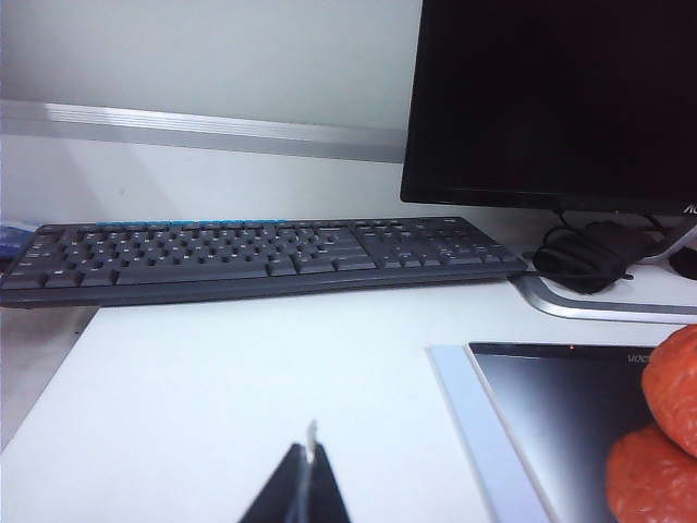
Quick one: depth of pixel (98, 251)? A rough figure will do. ~17 inches
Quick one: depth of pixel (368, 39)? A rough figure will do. ~22 inches
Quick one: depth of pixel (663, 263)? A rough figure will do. ~22 inches
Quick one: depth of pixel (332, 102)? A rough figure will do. ~23 inches
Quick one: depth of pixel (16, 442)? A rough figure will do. ~10 inches
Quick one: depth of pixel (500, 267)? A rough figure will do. ~18 inches
